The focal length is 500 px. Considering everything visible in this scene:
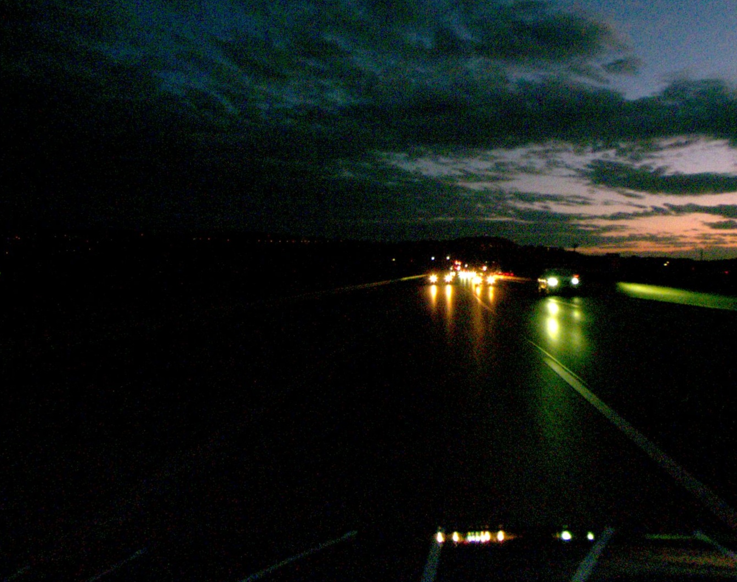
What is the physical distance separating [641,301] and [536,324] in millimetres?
10457

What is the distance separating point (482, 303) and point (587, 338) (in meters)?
12.4

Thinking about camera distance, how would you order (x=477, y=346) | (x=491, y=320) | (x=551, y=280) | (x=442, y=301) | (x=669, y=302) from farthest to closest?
(x=551, y=280)
(x=442, y=301)
(x=669, y=302)
(x=491, y=320)
(x=477, y=346)

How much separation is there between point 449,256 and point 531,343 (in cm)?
5350

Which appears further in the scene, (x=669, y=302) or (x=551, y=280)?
(x=551, y=280)

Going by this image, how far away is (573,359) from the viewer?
343 inches

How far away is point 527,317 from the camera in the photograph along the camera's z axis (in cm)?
1655

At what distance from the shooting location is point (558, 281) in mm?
31748

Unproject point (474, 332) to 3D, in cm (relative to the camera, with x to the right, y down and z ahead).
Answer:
(288, 113, 1308)

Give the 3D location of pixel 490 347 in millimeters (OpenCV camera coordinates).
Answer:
(2685, 1217, 10557)

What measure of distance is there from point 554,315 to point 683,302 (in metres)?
6.71

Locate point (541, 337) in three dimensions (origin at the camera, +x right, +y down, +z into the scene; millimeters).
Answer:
(4251, 1129, 11701)

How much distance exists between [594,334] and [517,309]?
827cm

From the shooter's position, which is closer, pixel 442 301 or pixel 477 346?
pixel 477 346

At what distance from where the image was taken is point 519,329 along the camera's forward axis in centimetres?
1320

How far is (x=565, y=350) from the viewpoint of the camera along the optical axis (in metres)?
9.65

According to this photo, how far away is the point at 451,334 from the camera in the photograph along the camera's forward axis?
42.9ft

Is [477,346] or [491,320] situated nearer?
[477,346]

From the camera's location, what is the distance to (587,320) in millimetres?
14704

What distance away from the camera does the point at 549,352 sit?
949 cm

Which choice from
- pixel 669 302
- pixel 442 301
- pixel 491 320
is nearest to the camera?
pixel 491 320

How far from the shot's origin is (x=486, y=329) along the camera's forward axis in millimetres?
13842

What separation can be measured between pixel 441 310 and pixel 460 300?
6264mm
